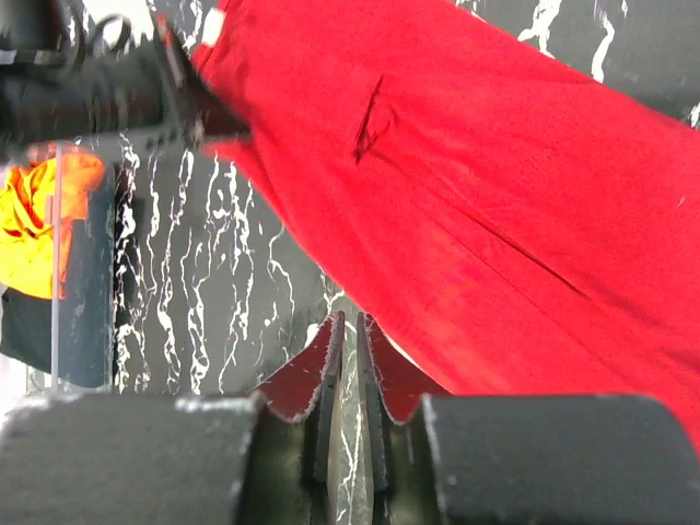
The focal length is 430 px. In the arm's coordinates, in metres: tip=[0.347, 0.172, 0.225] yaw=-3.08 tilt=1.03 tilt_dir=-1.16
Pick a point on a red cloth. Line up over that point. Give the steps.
Red cloth: pixel (497, 202)
Where the gripper would land: (482, 307)
Error right in the picture ≈ 0.014 m
Error up in the picture ≈ 0.078 m
Picture right, in the arm's axes = (cos(yaw), sin(yaw)) = (cos(-3.08), sin(-3.08)) = (-0.998, -0.062)
Picture up, in the arm's axes = (-sin(yaw), cos(yaw)) = (0.062, -0.998)
Move = error right × picture right + error up × picture up = 0.014 × (-0.998, -0.062) + 0.078 × (0.062, -0.998) = (-0.009, -0.079) m
New position = tip + move = (0.347, 0.172) + (-0.009, -0.079) = (0.338, 0.093) m
Length of the move = √((-0.009)² + (-0.079)²) = 0.080 m
Lined up before moving (within 0.02 m)? 0.080 ≥ 0.02, so no
